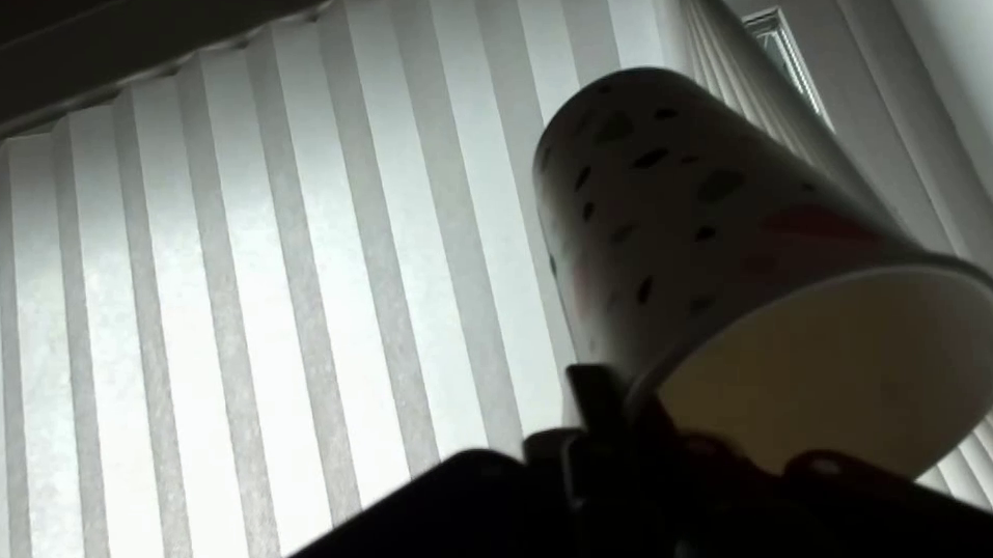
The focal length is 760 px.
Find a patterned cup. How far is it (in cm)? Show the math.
Pixel: (810, 336)
Opposite edges: (536, 166), (961, 438)
Apparent size = √((961 - 536)² + (438 - 166)²) = 505 px
True size ≈ 12.4 cm
Distance from the camera = focal length · true size / apparent size = 760 · 12.4 / 505 = 18.7 cm
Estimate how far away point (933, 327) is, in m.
0.171
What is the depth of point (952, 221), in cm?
47.5
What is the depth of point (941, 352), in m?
0.172
